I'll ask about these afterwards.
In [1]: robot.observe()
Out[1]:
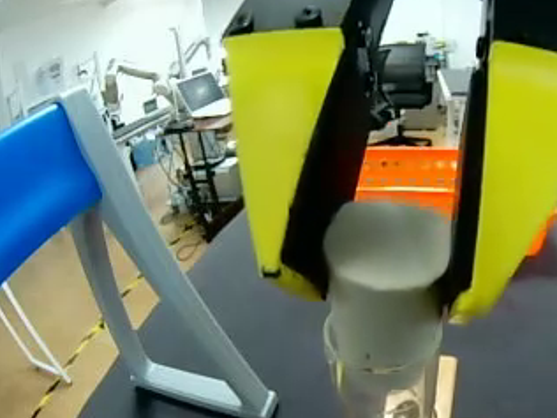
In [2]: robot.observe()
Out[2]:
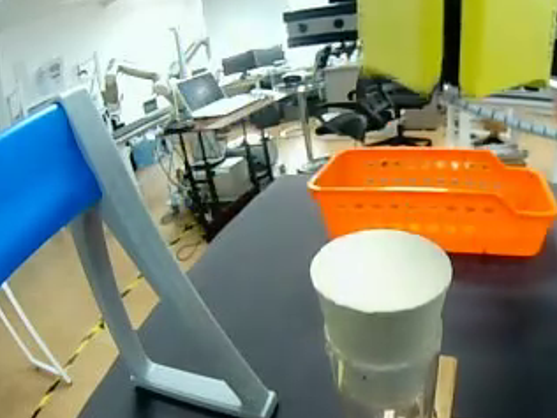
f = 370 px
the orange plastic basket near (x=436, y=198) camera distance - 37.6 cm.
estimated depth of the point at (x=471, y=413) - 22.0 cm.
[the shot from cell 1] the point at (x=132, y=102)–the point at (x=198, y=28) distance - 191.3 cm.
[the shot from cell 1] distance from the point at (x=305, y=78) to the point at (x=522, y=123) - 4.9 cm.
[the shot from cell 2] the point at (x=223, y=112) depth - 203.4 cm.
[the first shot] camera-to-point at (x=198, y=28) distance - 590.7 cm.
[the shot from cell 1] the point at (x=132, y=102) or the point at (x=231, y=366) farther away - The point at (x=132, y=102).
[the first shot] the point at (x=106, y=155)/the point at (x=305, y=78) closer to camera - The point at (x=305, y=78).
